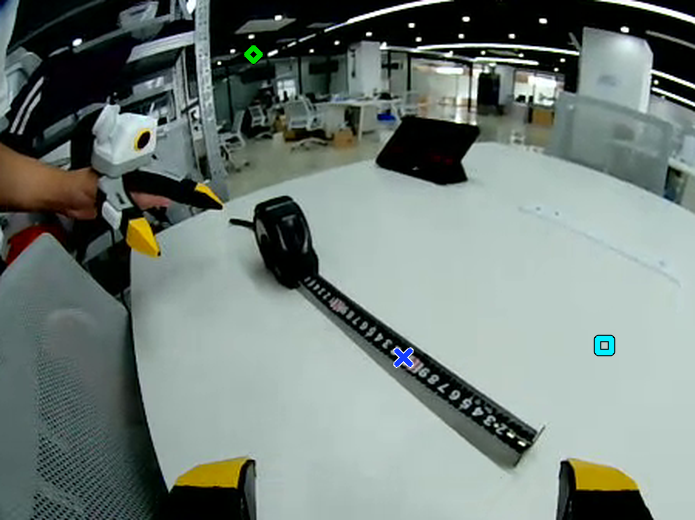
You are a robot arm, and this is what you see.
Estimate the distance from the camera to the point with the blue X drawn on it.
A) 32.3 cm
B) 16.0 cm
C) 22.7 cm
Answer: C) 22.7 cm
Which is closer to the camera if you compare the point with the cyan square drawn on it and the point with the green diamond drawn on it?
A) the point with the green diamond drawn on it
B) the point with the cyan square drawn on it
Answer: B) the point with the cyan square drawn on it
